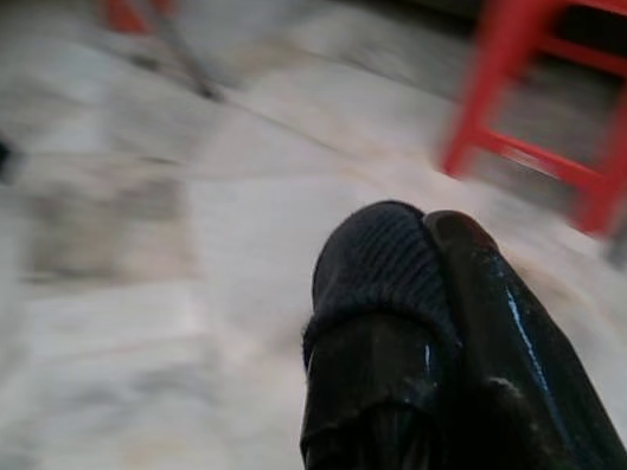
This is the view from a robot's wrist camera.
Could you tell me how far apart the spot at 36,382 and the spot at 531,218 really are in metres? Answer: 0.902
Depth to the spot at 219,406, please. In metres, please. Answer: 0.745
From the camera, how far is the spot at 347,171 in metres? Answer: 0.952
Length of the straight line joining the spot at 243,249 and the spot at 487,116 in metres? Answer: 0.483
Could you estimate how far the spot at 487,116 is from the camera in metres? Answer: 0.794
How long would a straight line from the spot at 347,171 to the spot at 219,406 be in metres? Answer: 0.493
